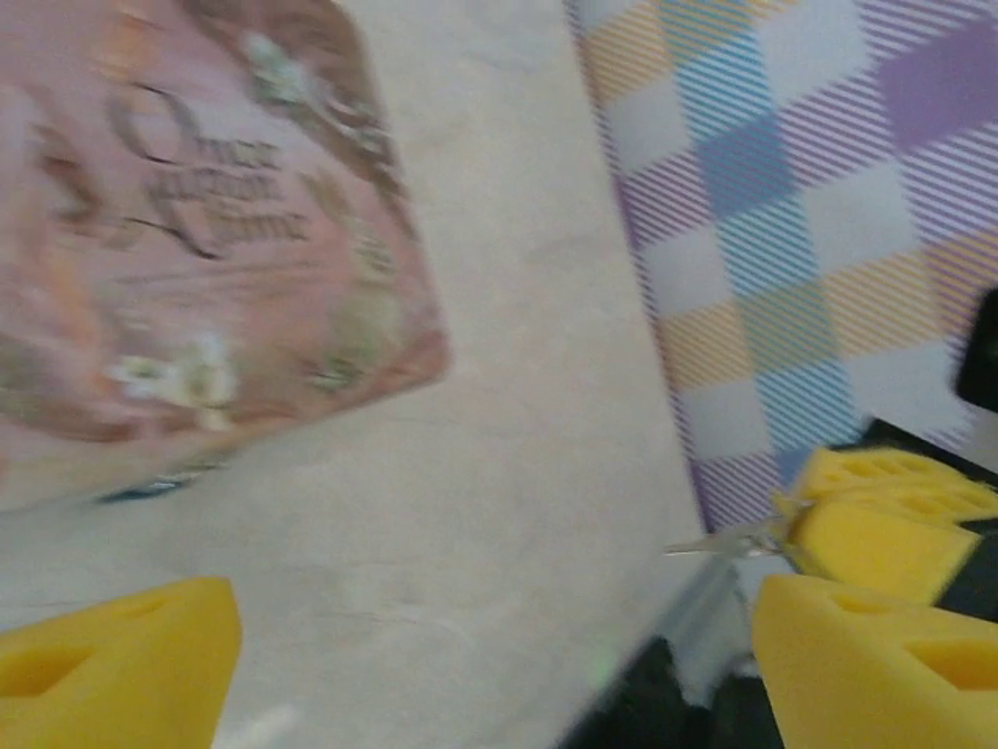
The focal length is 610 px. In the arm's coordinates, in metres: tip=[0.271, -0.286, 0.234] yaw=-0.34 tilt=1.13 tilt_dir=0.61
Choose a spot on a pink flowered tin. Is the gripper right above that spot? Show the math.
Pink flowered tin: at (215, 284)
Going straight down, the gripper lands at: (34, 615)
Gap right in the image ≈ 0.003 m
Gap up in the image ≈ 0.104 m
Image right, in the arm's axes = (cos(yaw), sin(yaw)) = (cos(-0.34), sin(-0.34)) = (0.943, -0.333)
Image up, in the arm's axes = (-sin(yaw), cos(yaw)) = (0.333, 0.943)
Move = gap right · image right + gap up · image up = 0.003 · (0.943, -0.333) + 0.104 · (0.333, 0.943) = (0.037, 0.097) m
New position = tip + move = (0.271, -0.286) + (0.037, 0.097) = (0.308, -0.189) m
Distance to move = √(0.037² + 0.097²) = 0.104 m
Lined up (within 0.02 m)? 0.104 ≥ 0.02, so no
